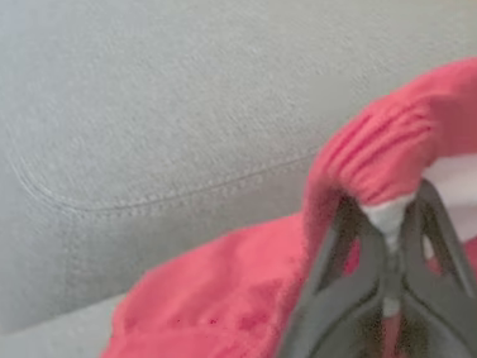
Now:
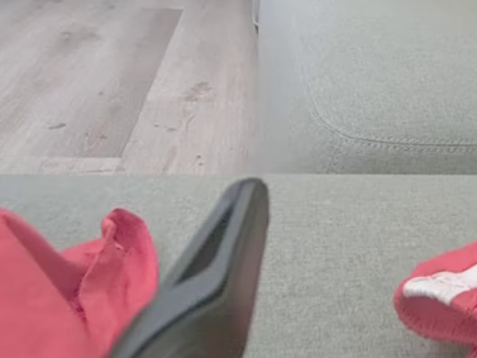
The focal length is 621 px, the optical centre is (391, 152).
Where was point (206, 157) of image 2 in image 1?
out of view
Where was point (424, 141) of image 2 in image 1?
[200, 184]
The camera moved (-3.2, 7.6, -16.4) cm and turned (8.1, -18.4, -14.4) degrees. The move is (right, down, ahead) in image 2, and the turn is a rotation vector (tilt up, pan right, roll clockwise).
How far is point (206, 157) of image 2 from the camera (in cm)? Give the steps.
Match in image 1: out of view, so can't triangulate
Estimated depth ≈ 122.2 cm
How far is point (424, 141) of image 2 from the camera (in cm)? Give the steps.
Match in image 1: (200, 184)
Lens distortion: small
Corrected for the turn = (200, 184) rotated by (-8.1, 18.4, 14.4) degrees = (390, 247)
Shift in y = 247 - 141 = 106 px
Pixels from centre = 247 - 152 = 95 px
Depth = (focal length * move down - pixels from centre * move ahead) / shift = (621 * 7.6 - 95 * (-16.4)) / 106 = (4719.6 - (-1558)) / 106 = 6277.6 / 106 = 59.2 cm
